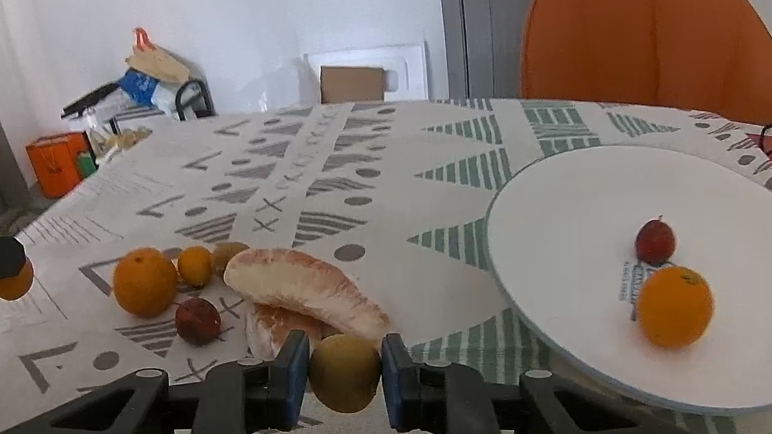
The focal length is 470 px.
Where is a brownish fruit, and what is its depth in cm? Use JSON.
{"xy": [198, 320], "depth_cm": 22.9}
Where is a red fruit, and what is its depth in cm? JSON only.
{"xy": [654, 242], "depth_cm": 21.3}
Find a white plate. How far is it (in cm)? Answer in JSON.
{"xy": [564, 222], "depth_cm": 24.5}
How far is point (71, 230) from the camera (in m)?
0.36
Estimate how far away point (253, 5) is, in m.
1.60
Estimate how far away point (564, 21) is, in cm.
56.4
